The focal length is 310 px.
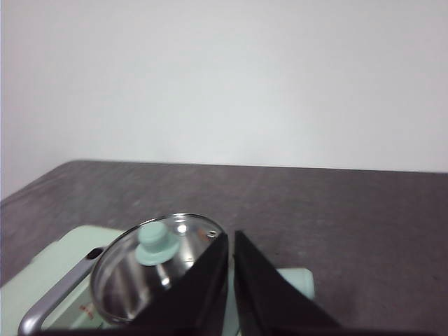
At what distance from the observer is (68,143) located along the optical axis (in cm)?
106.7

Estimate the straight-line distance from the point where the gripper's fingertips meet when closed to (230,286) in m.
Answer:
0.230

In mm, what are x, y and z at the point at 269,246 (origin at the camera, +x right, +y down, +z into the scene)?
(70, 139, 549)

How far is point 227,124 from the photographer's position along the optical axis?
2.623ft

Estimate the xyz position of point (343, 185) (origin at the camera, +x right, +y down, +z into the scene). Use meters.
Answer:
(0.243, 0.039, 0.674)

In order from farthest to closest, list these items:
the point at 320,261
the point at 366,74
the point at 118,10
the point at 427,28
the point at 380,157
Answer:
the point at 118,10, the point at 380,157, the point at 366,74, the point at 427,28, the point at 320,261

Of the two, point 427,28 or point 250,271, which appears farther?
point 427,28

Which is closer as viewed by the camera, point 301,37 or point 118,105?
point 301,37

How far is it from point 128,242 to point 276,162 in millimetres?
480

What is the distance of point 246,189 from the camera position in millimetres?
725

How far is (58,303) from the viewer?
355 mm

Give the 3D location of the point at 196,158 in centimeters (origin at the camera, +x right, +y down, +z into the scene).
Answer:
(-9.4, -2.2, 89.1)

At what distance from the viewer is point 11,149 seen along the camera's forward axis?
47.72 inches

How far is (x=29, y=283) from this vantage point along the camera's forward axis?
1.442ft

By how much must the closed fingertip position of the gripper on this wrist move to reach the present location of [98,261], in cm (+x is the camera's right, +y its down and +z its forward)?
(-15.1, 8.0, 24.1)

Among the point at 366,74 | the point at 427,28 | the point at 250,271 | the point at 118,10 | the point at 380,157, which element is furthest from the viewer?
the point at 118,10

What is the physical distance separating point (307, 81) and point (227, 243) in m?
0.621

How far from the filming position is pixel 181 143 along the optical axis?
88.3 centimetres

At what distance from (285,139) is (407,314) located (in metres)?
0.447

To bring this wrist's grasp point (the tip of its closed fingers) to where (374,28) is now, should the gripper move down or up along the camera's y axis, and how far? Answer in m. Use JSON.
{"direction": "up", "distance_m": 0.283}

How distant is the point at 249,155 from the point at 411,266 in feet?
1.486

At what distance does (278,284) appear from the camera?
8.2 cm

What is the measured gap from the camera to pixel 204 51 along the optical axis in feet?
2.399

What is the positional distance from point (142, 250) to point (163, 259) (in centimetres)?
3.0

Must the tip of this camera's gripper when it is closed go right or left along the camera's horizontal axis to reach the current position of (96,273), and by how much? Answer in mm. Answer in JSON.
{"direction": "left", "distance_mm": 150}

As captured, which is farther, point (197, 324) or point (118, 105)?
point (118, 105)

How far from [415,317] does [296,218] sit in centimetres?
25.1
